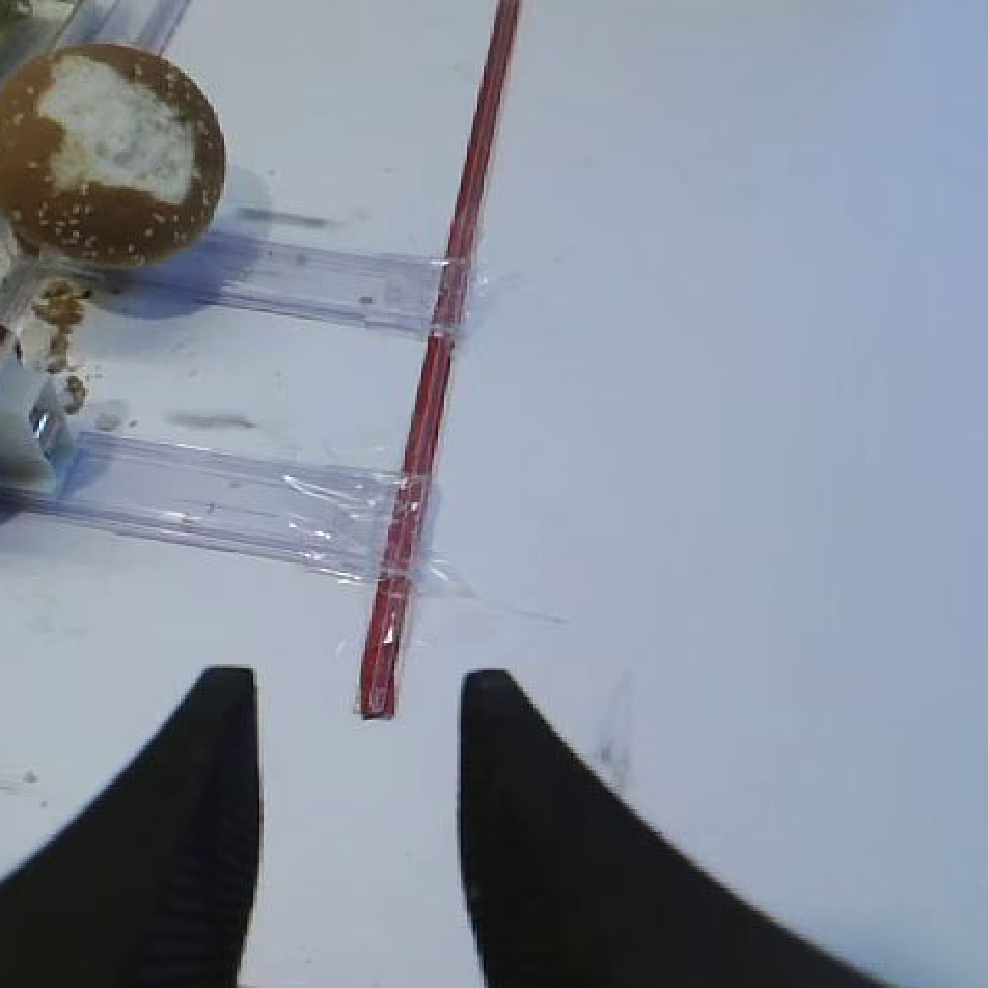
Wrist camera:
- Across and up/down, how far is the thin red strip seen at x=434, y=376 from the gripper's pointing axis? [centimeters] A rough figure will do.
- 3 centimeters to the right, 3 centimeters down
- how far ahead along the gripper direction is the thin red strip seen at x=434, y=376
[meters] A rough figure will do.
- 0.26 meters
